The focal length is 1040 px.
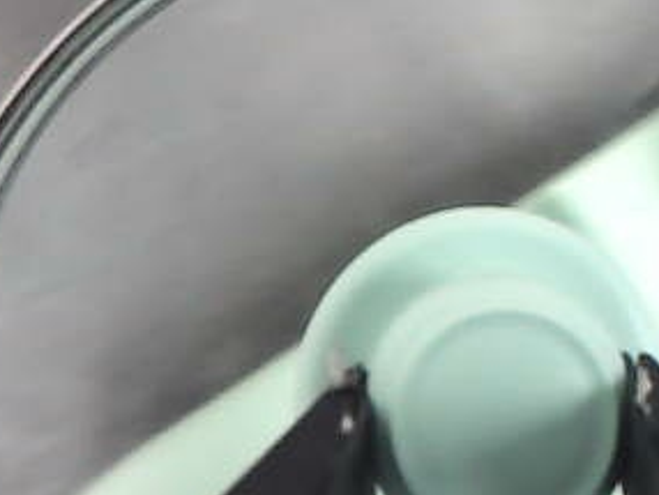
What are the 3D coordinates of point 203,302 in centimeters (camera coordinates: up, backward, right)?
(-1.8, -36.4, -4.1)

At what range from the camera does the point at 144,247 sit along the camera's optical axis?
1.203 ft

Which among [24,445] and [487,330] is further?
[24,445]

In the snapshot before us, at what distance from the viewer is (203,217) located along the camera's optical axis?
36.6cm

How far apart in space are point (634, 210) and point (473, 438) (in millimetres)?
200

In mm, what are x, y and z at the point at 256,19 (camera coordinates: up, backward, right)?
(80, -369, -25)

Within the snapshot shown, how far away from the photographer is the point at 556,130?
358 millimetres

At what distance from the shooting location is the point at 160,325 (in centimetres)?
36.4

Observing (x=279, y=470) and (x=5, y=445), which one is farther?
(x=5, y=445)

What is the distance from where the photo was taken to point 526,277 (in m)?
0.12

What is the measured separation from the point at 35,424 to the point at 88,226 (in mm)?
65

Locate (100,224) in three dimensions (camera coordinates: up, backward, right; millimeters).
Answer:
(8, -368, -75)

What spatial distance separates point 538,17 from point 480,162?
0.06 metres

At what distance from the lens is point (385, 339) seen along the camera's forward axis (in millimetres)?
119

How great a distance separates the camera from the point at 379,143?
36.3 cm

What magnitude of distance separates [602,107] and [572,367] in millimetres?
263

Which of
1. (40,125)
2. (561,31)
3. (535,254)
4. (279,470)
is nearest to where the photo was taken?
(279,470)

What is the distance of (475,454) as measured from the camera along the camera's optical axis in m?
0.11

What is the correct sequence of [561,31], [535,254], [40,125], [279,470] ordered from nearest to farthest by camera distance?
[279,470]
[535,254]
[40,125]
[561,31]

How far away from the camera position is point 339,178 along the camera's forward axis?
363mm

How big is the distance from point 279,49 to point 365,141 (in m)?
0.04

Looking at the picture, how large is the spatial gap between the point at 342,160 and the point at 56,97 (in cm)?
20.8

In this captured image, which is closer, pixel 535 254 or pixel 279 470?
pixel 279 470
